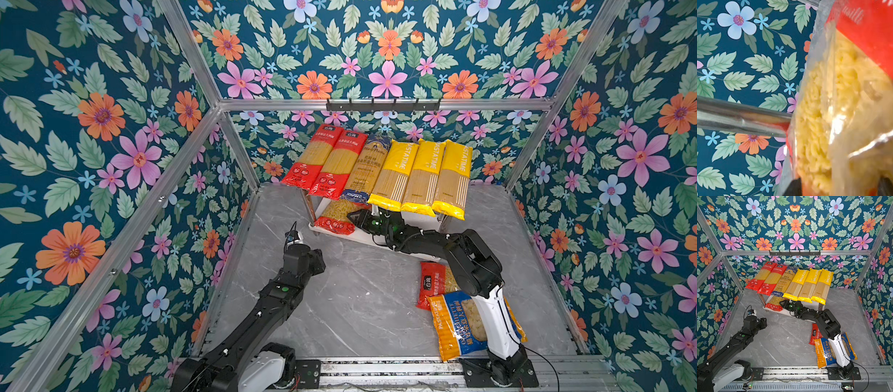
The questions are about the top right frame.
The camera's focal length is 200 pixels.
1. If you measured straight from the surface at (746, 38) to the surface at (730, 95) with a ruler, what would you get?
14.3 centimetres
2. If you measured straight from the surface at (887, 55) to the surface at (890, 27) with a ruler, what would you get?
1.1 centimetres
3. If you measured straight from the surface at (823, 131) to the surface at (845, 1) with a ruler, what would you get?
6.9 centimetres
